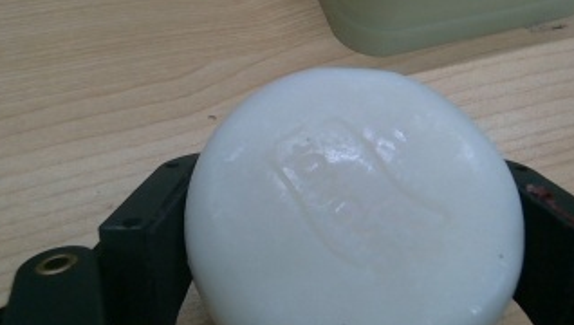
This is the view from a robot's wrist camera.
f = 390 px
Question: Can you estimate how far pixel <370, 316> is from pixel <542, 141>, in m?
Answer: 0.118 m

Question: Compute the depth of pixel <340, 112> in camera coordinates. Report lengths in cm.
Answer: It's 7.5 cm away.

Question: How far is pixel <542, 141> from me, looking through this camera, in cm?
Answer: 14.2 cm from the camera.

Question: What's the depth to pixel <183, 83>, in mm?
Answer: 155 mm.

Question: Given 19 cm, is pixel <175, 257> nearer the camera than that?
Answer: yes

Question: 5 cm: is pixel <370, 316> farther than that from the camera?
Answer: yes

